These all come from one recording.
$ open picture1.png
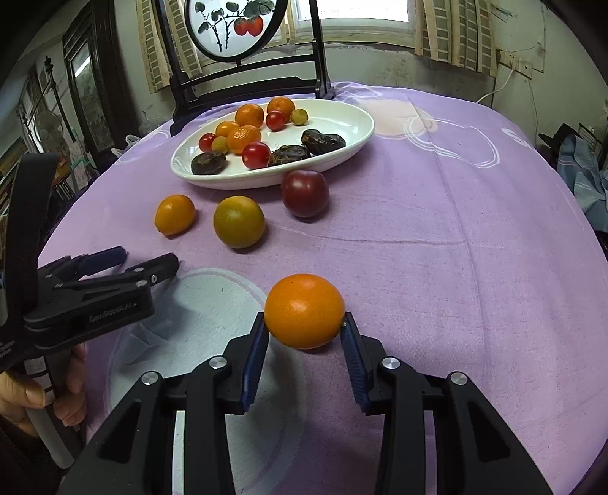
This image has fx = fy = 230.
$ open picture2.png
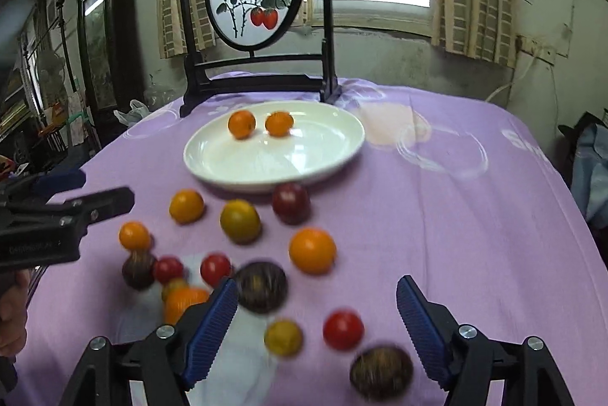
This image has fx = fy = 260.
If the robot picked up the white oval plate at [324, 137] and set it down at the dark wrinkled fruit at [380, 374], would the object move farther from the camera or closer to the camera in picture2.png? closer
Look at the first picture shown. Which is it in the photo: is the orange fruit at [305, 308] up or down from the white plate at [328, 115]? down
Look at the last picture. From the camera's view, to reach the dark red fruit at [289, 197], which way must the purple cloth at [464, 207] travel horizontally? left
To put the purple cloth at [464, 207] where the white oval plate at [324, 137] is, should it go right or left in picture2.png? left
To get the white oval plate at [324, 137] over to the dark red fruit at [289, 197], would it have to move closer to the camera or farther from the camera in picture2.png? closer
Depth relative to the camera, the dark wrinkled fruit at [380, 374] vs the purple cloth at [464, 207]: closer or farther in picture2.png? closer
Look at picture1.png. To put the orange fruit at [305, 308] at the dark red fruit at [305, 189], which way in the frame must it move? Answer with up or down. up
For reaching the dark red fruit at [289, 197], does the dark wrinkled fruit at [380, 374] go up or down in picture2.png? up
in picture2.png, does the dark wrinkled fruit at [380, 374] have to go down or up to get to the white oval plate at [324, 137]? up
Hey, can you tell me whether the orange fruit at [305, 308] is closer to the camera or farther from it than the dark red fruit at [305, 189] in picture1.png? closer
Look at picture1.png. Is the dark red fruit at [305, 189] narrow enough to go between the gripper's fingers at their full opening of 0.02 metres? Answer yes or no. no
